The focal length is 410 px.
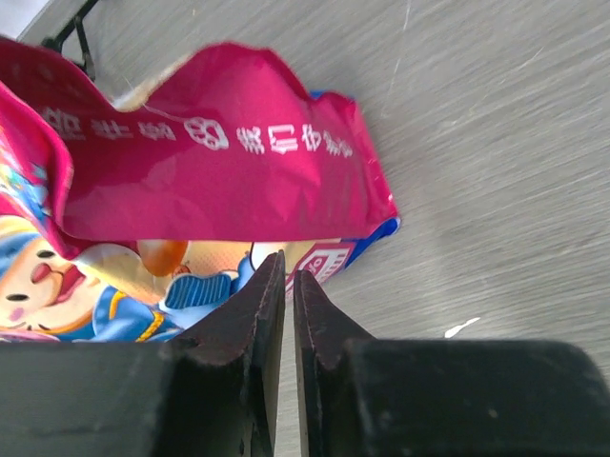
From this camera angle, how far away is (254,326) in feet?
0.302

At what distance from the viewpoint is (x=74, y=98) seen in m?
0.144

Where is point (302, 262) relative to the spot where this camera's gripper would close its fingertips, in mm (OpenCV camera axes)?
(6, 3, 97)

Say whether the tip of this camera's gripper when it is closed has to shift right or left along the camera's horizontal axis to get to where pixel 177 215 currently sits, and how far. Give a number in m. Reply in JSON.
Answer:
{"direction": "left", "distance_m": 0.044}

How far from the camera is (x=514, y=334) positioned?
0.277 metres

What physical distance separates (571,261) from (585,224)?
24 mm

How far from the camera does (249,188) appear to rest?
0.200 metres

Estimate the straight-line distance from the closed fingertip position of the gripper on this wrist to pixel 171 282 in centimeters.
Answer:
5.9

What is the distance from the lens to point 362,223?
0.277 metres

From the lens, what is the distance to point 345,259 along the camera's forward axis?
0.295 metres

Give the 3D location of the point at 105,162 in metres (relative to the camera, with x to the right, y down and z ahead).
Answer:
(-0.074, -0.025, 0.150)

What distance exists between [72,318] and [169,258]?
79 millimetres

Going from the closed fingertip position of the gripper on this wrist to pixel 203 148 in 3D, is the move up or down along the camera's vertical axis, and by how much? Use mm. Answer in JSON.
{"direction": "up", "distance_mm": 55}

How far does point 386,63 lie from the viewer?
0.324 metres

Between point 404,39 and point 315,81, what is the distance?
8.0 centimetres

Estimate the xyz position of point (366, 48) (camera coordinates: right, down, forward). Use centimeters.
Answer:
(4.9, -14.5, 33.2)

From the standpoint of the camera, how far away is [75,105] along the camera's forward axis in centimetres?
14.4

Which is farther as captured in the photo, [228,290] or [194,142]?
[228,290]

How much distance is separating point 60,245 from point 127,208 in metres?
0.028

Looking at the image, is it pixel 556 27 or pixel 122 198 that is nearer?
pixel 122 198

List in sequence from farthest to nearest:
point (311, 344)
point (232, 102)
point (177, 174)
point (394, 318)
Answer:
point (394, 318), point (232, 102), point (177, 174), point (311, 344)

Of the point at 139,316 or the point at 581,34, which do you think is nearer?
the point at 139,316

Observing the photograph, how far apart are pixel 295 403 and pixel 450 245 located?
0.192 metres

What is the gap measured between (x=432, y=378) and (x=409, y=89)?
31.2 centimetres

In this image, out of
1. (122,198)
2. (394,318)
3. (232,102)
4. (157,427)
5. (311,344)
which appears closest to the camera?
(157,427)

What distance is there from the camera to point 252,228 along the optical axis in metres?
0.193

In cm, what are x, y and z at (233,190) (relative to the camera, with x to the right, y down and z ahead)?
(-3.4, -1.8, 19.3)
